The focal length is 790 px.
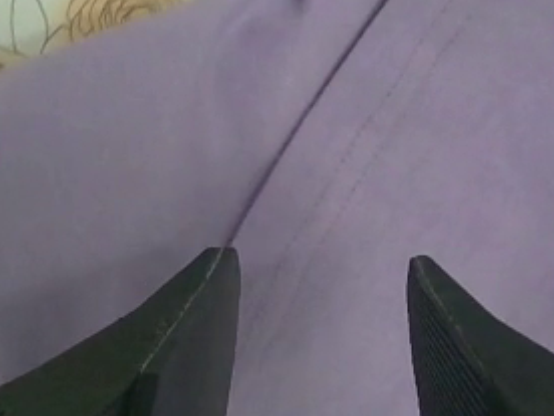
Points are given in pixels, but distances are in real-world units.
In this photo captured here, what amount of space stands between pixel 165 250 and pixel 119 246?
1.0cm

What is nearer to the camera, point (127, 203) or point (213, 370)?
point (213, 370)

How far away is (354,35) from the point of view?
0.17 metres

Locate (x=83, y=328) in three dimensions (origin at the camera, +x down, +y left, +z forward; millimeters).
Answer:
(26, 41, 172)

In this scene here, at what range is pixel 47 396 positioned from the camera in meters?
0.08

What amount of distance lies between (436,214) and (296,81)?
0.153ft

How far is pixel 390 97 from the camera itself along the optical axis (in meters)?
0.18

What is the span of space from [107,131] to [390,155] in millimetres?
64

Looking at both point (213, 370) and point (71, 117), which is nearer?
point (213, 370)

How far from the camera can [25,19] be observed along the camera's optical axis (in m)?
0.17

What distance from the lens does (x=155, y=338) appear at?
100 millimetres

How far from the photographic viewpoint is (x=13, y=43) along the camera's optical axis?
0.17m

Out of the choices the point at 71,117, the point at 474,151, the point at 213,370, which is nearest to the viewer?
the point at 213,370

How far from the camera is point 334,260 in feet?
0.60

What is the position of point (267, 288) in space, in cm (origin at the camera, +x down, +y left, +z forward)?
(1.8, 0.2, 18.1)

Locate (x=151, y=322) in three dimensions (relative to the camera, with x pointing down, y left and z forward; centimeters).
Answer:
(1.5, 1.6, 10.6)

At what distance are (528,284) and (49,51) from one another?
127mm

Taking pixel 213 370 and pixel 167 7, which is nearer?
pixel 213 370

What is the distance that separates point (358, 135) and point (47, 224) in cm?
7.0

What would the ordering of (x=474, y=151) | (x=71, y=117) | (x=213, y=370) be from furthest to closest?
1. (x=474, y=151)
2. (x=71, y=117)
3. (x=213, y=370)

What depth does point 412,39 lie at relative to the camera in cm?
17.6

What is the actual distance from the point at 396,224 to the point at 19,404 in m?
0.12

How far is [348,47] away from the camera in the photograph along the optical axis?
17.5cm
